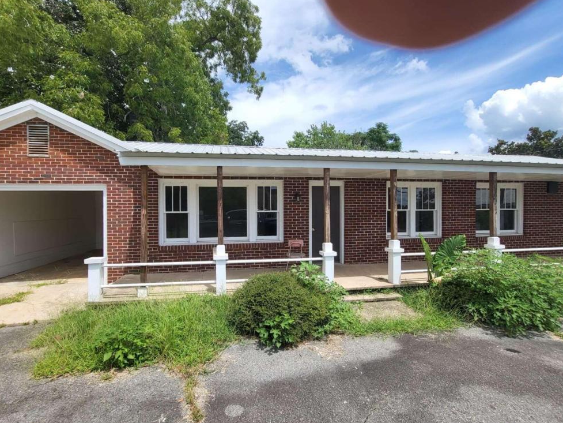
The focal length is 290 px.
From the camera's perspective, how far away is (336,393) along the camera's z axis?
9.74 ft

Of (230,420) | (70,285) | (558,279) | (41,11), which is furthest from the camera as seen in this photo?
(41,11)

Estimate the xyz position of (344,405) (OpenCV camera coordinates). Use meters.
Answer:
(0.61, 1.90, 2.78)

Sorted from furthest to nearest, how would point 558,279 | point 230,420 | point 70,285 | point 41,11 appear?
1. point 41,11
2. point 70,285
3. point 558,279
4. point 230,420

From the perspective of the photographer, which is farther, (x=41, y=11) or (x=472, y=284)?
(x=41, y=11)

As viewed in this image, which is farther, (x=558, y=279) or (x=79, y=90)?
(x=79, y=90)

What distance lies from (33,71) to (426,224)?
49.1ft

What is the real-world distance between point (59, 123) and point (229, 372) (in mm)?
6986

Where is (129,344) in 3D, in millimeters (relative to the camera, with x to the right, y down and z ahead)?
(-1915, 1671, 3495)

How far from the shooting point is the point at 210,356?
358cm

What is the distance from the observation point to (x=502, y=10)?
17.2ft

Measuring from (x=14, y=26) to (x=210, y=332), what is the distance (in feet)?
39.1

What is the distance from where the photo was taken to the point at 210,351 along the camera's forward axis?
365 centimetres

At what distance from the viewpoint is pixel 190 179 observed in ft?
24.6

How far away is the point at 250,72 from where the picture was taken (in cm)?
1911

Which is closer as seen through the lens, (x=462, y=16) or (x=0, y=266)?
(x=462, y=16)

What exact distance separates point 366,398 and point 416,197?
7281mm

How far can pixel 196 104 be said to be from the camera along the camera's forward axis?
13.4 meters

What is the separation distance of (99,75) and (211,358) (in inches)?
510

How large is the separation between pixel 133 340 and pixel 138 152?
334 cm

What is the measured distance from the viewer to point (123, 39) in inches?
432

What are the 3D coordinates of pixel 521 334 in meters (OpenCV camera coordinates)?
(3.66, 1.89, 4.50)

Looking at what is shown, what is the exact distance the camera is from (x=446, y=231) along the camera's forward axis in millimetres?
9159
